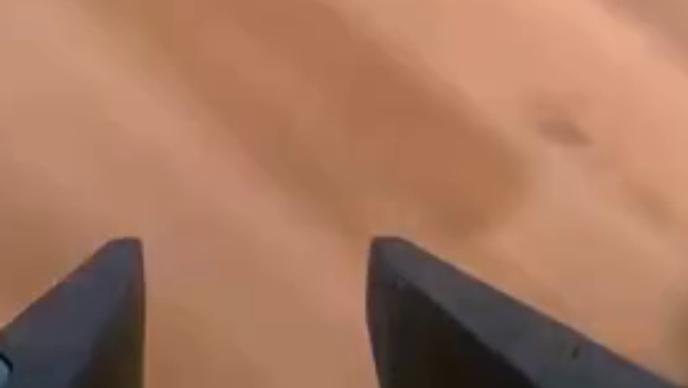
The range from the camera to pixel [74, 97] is 26 centimeters.
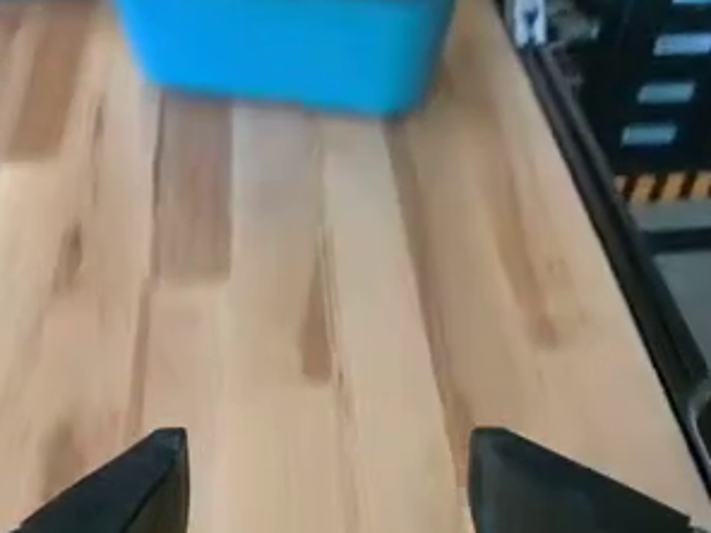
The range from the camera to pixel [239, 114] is 47 centimeters.
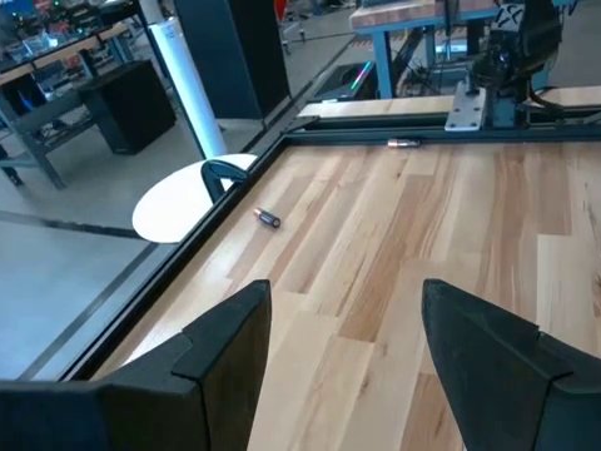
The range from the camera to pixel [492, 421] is 7 centimeters.
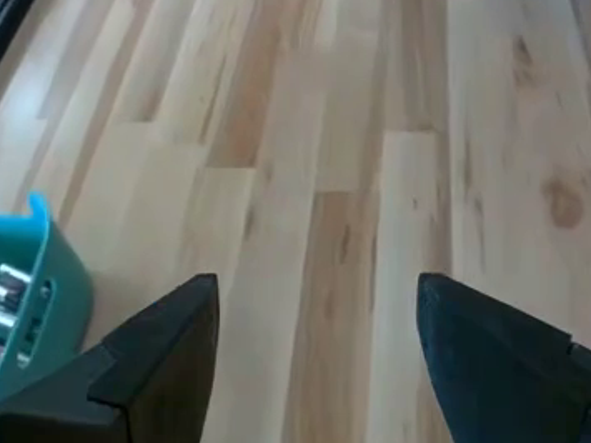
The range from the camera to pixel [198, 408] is 9 centimeters.
